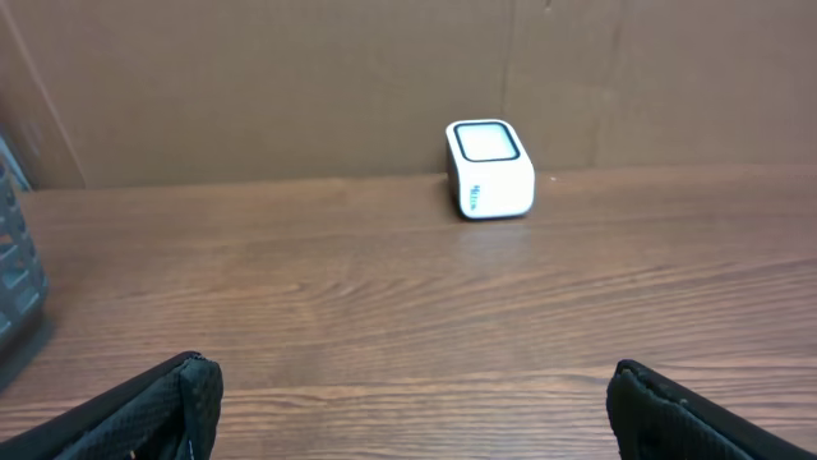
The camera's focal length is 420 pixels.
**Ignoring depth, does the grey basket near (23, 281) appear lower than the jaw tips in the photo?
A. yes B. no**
B.

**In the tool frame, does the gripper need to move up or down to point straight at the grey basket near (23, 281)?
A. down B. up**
A.

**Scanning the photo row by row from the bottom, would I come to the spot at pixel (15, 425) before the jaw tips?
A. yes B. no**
A.

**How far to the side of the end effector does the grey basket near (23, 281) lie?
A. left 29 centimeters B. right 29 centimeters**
A.

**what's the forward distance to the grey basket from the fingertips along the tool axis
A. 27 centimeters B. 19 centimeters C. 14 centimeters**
B.

